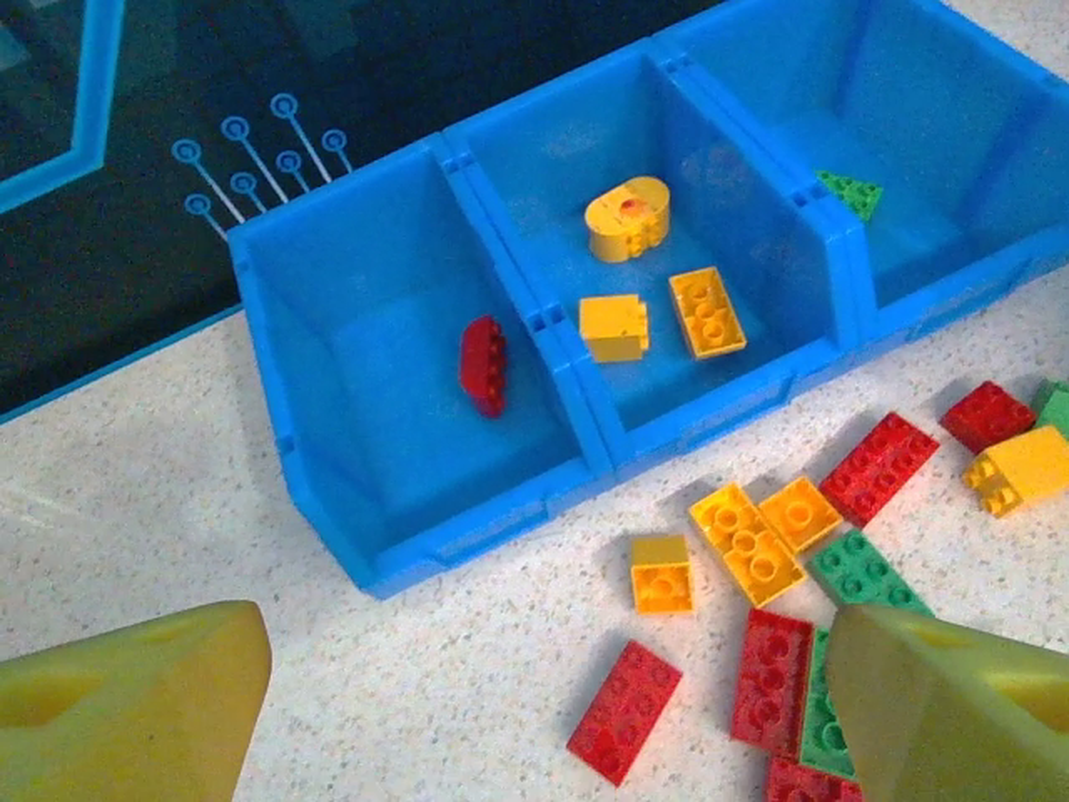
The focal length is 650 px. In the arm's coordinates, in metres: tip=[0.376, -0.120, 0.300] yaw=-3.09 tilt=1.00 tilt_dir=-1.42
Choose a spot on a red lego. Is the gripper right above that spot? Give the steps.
Red lego: pixel (618, 722)
Going straight down, the gripper lands at: (631, 735)
Offset right in the picture ≈ -0.006 m
Offset up in the picture ≈ 0.006 m
Picture right, in the arm's axes = (cos(yaw), sin(yaw)) = (cos(-3.09), sin(-3.09)) = (-0.999, -0.052)
Picture up, in the arm's axes = (-sin(yaw), cos(yaw)) = (0.052, -0.999)
Move = offset right × picture right + offset up × picture up = -0.006 × (-0.999, -0.052) + 0.006 × (0.052, -0.999) = (0.006, -0.006) m
Goal = tip + move = (0.376, -0.120) + (0.006, -0.006) = (0.382, -0.126) m
Length of the move = √(0.006² + (-0.006)²) = 0.008 m
Lined up (within 0.02 m)? 0.008 < 0.02, so yes
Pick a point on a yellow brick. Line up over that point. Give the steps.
Yellow brick: pixel (662, 583)
Going straight down, the gripper lands at: (631, 735)
Offset right in the picture ≈ 0.021 m
Offset up in the picture ≈ 0.076 m
Picture right, in the arm's axes = (cos(yaw), sin(yaw)) = (cos(-3.09), sin(-3.09)) = (-0.999, -0.052)
Picture up, in the arm's axes = (-sin(yaw), cos(yaw)) = (0.052, -0.999)
Move = offset right × picture right + offset up × picture up = 0.021 × (-0.999, -0.052) + 0.076 × (0.052, -0.999) = (-0.017, -0.077) m
Goal = tip + move = (0.376, -0.120) + (-0.017, -0.077) = (0.359, -0.197) m
Length of the move = √((-0.017)² + (-0.077)²) = 0.079 m
Lined up before moving (within 0.02 m)? 0.079 ≥ 0.02, so no
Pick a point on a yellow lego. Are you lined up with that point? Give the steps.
Yellow lego: pixel (625, 218)
Going straight down, the gripper lands at: (631, 735)
Offset right in the picture ≈ 0.017 m
Offset up in the picture ≈ 0.325 m
Picture right, in the arm's axes = (cos(yaw), sin(yaw)) = (cos(-3.09), sin(-3.09)) = (-0.999, -0.052)
Picture up, in the arm's axes = (-sin(yaw), cos(yaw)) = (0.052, -0.999)
Move = offset right × picture right + offset up × picture up = 0.017 × (-0.999, -0.052) + 0.325 × (0.052, -0.999) = (0.000, -0.326) m
Goal = tip + move = (0.376, -0.120) + (0.000, -0.326) = (0.376, -0.446) m
Length of the move = √(0.000² + (-0.326)²) = 0.326 m
Lined up (within 0.02 m)? 0.326 ≥ 0.02, so no
